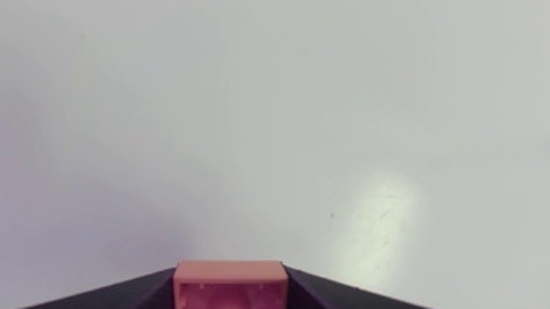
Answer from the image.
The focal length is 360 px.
What's the straight distance from pixel (111,178) over to pixel (484,200), in millimeters?
205mm.

Which is closer: pixel (72,40), pixel (433,260)?
Pixel (72,40).

How far is it from pixel (72,40) over to pixel (433,260), in millimeters?
223mm.

Say which is more distant from the camera: pixel (484,200) or pixel (335,306).
Pixel (484,200).

What distance is pixel (469,221) from the camera at, in millimeters?
186mm.

From the camera, how far is pixel (111,178), in millimeters?
153mm.

Would you say pixel (30,67) sits under 300mm away from the camera?
Yes.

